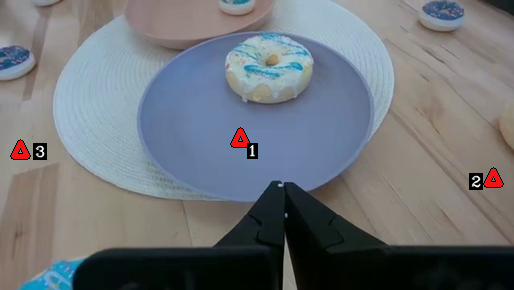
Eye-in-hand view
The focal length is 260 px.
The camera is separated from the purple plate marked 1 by 0.221m.
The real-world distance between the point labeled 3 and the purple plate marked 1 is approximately 0.198m.
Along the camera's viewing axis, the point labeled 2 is 0.195m out.
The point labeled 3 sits 0.231m from the camera.
